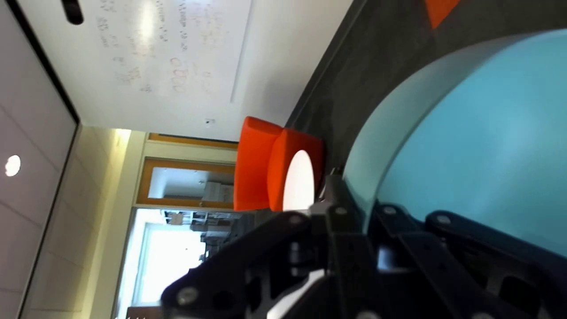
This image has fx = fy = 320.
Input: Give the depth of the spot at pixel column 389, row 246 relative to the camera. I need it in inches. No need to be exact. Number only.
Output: 4
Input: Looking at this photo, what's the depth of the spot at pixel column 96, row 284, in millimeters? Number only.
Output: 4636
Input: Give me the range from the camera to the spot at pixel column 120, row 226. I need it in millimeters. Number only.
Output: 4904
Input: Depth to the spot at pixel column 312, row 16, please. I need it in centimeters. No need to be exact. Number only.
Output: 257
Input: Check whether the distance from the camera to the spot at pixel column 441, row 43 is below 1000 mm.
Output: No.
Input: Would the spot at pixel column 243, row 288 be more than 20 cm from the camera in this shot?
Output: No.
